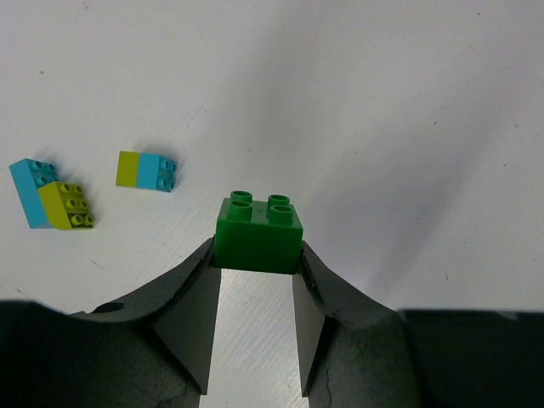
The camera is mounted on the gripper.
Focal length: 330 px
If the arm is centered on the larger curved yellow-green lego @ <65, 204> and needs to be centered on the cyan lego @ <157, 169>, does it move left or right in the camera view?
right
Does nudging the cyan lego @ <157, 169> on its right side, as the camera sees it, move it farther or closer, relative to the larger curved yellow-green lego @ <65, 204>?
closer
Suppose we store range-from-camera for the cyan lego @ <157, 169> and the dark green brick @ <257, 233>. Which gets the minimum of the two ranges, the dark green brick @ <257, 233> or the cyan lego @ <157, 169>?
the dark green brick
